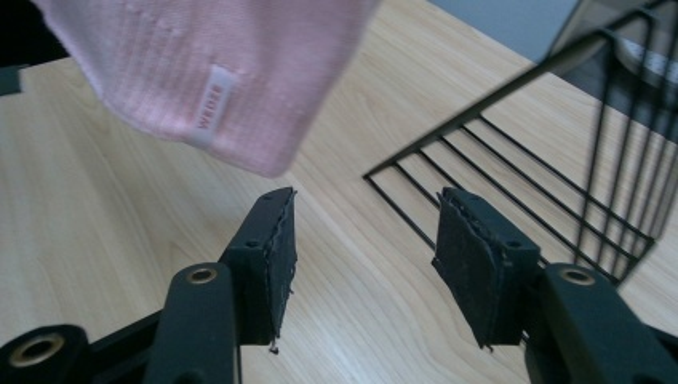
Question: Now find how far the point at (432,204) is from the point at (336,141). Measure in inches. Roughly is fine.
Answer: Roughly 4in.

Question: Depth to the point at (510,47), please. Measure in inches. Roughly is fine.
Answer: Estimated at 54in.

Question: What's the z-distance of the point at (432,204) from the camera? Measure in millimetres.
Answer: The point at (432,204) sits about 296mm away.

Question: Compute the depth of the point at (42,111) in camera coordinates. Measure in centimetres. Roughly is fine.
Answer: 32cm from the camera.

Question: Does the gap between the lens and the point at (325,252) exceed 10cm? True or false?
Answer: true

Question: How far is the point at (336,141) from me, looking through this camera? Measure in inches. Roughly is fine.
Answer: Looks like 13in.

